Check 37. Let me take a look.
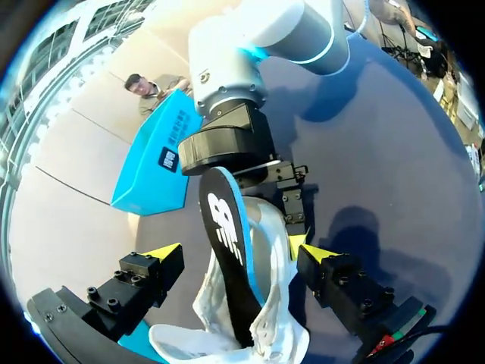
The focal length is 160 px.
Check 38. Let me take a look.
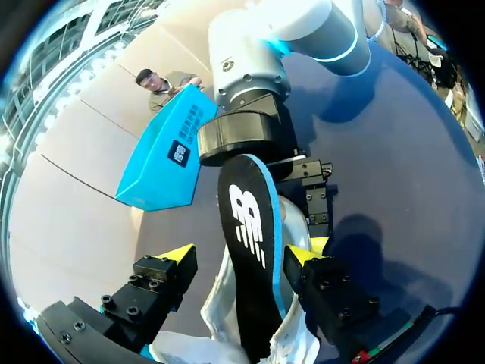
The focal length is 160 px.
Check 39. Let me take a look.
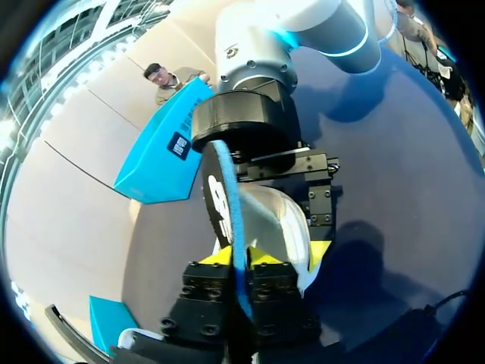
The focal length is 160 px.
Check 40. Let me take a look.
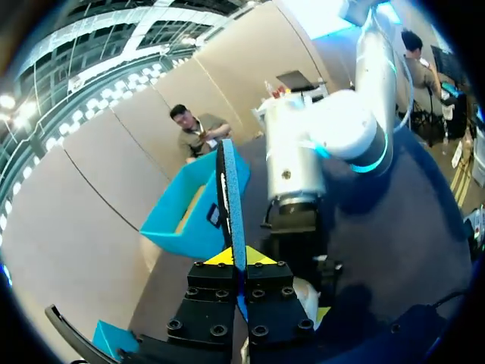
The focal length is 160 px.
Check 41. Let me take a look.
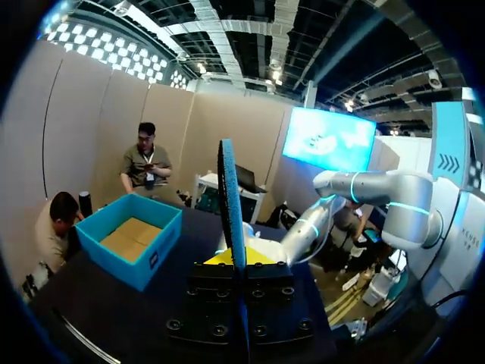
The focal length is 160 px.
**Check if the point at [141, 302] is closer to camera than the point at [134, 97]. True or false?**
True.

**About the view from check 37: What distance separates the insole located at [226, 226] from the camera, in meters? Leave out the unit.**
0.12

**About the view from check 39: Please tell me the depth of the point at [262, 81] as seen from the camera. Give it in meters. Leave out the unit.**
0.13

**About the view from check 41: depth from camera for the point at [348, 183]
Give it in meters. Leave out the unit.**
0.43

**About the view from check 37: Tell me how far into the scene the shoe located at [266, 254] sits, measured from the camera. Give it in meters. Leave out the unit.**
0.13

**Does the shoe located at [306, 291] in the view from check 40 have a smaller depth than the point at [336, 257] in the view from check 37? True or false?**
False.

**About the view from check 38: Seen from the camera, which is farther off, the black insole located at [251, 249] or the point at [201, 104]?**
point at [201, 104]

